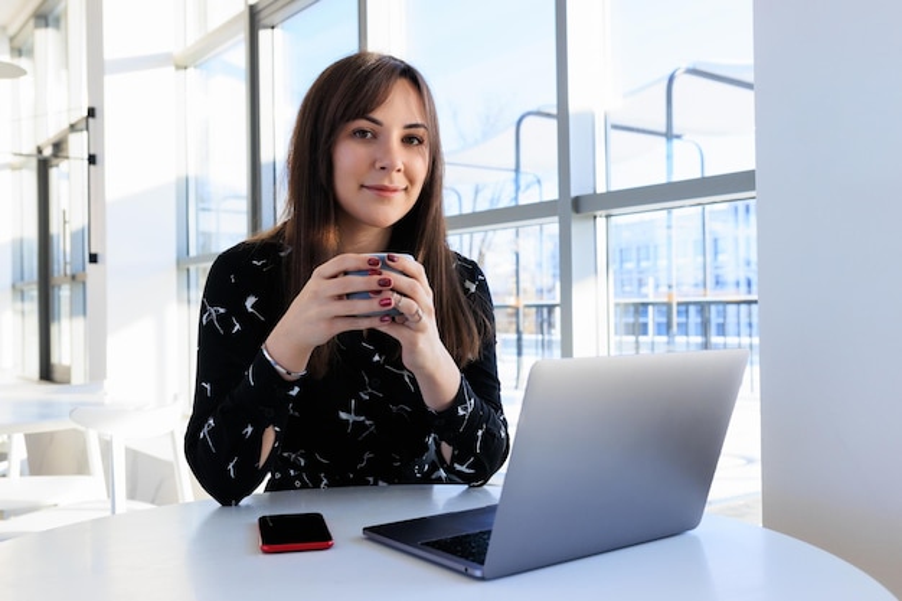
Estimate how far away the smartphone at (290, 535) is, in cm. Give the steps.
Edges: (258, 535), (330, 531)
Actual size parallel to the image plane ≈ 8.6 cm
Apparent size = √((330 − 258)² + (535 − 531)²) = 72 px
Focal length ≈ 830 px
Depth = focal length × actual size / apparent size = 830 × 8.6 / 72 = 99.1 cm
